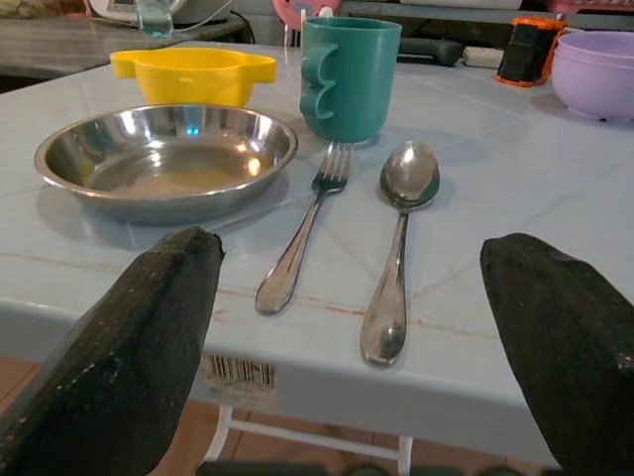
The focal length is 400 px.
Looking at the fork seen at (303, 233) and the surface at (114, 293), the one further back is the fork seen at (303, 233).
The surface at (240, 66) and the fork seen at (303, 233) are 18.4 cm apart.
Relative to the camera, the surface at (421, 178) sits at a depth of 25.4 cm.
